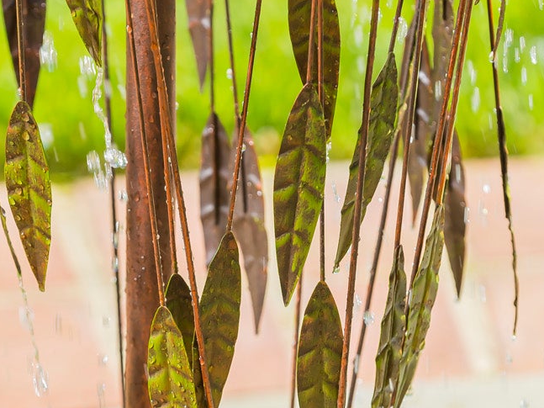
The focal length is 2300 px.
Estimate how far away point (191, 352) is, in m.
0.970
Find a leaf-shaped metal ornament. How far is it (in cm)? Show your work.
Pixel: (299, 185)
Opposite edges: (287, 304), (312, 84)
Apparent span = √((312 - 287)² + (304 - 84)²) = 221 px
Physical span ≈ 9.0 cm
Depth = focal length × physical span / apparent span = 2300 × 9.0 / 221 = 93.7 cm
